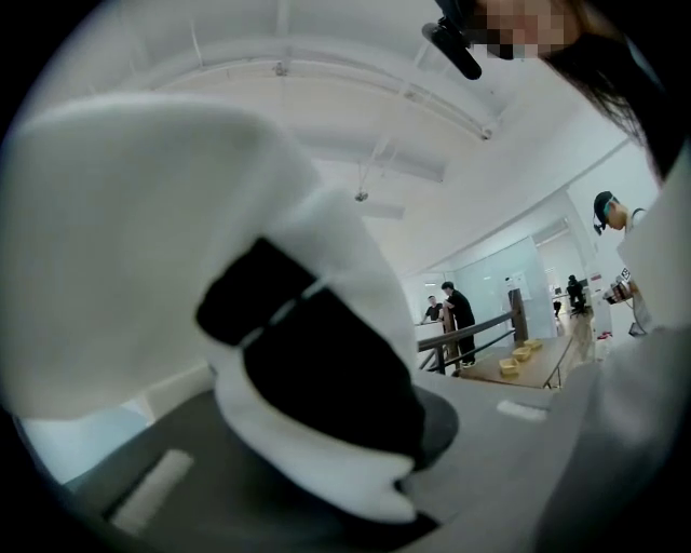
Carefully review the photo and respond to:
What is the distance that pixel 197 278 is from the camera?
0.082 m

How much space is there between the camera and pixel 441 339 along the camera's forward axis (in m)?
1.063

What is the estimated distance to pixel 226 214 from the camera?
8.5cm

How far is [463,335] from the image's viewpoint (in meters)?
1.130

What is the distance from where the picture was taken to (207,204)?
0.273 ft

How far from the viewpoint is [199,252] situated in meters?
0.082

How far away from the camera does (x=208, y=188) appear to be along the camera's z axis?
0.271ft

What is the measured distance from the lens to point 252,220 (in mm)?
88
